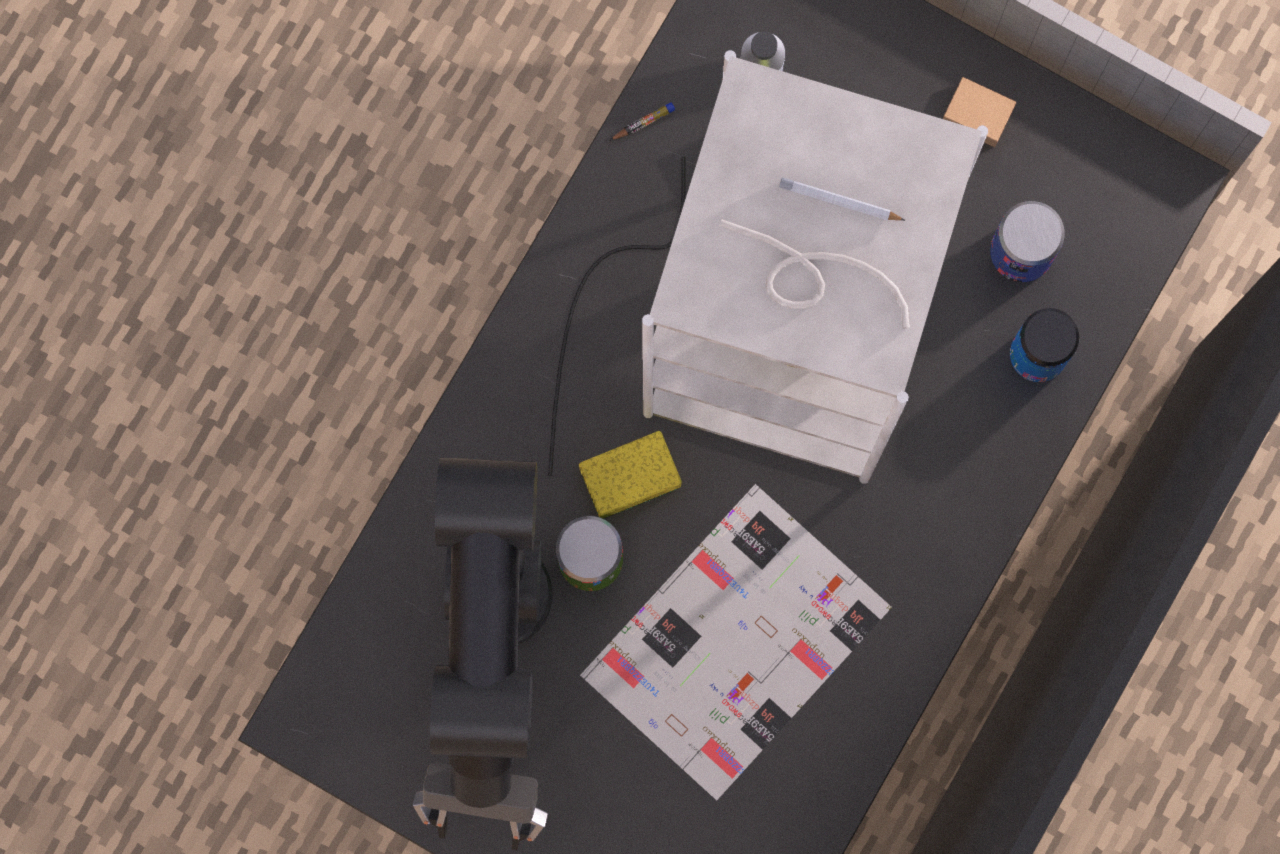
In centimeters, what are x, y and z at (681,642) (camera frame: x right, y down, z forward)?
(4.7, 24.6, 397.1)

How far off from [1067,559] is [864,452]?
1.024 metres

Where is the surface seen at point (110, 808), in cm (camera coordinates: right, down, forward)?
(-74.3, 53.5, 489.1)

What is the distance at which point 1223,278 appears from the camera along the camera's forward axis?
4995 mm

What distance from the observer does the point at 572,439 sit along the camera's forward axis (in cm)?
400.6

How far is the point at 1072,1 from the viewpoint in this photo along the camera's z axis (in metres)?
5.055

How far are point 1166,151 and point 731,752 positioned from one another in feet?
2.829

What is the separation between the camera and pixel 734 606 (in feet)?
13.048

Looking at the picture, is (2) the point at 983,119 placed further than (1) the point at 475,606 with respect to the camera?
Yes

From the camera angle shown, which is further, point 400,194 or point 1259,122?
point 400,194

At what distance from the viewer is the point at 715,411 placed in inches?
157.29

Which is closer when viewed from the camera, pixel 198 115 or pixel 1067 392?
pixel 1067 392

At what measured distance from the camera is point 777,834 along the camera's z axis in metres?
3.940

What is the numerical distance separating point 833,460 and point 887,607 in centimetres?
17.9

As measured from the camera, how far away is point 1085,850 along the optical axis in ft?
16.006

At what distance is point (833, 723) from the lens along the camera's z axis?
3958 mm

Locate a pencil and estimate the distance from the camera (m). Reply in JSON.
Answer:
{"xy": [645, 121], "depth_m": 4.049}

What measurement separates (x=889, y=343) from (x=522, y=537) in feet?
1.464
